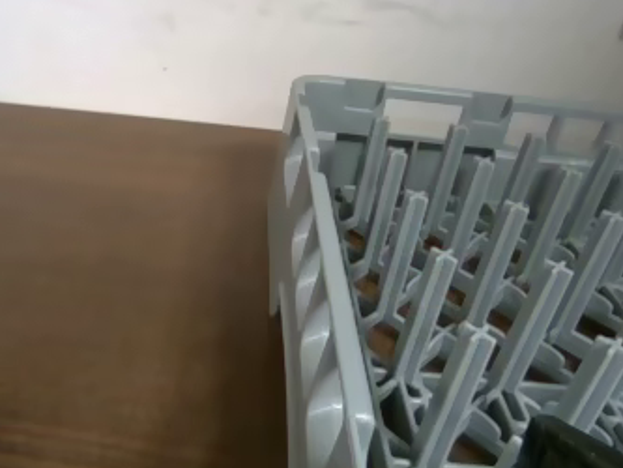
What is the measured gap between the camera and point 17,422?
27.6 cm

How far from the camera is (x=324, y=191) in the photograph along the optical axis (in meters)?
0.298

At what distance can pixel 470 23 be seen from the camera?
577 millimetres

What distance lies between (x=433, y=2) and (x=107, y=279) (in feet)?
1.267

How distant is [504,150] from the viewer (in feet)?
1.609

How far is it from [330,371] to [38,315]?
0.207 metres

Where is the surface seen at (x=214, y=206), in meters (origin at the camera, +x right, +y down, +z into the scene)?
(-0.078, -0.021, 0.476)

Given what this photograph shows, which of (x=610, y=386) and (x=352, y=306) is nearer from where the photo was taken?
(x=352, y=306)

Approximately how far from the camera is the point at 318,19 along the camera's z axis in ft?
1.847

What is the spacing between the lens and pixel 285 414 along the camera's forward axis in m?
0.313

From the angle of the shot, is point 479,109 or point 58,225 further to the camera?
point 479,109

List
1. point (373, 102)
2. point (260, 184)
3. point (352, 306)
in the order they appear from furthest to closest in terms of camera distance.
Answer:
point (260, 184)
point (373, 102)
point (352, 306)

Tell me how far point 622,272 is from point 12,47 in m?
0.552

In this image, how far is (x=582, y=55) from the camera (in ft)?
1.983

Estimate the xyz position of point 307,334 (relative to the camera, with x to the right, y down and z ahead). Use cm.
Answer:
(-0.2, 3.9, 23.9)

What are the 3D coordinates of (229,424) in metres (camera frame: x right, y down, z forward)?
(-0.042, 0.095, 0.302)

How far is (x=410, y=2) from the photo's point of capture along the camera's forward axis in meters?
0.562

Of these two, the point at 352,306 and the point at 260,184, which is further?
the point at 260,184

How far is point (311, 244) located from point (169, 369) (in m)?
0.112

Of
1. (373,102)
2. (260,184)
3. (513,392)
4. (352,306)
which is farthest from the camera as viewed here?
(260,184)

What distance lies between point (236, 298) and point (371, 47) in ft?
1.017

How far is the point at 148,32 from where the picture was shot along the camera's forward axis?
55.4 cm

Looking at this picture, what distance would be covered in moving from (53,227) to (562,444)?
0.393 metres
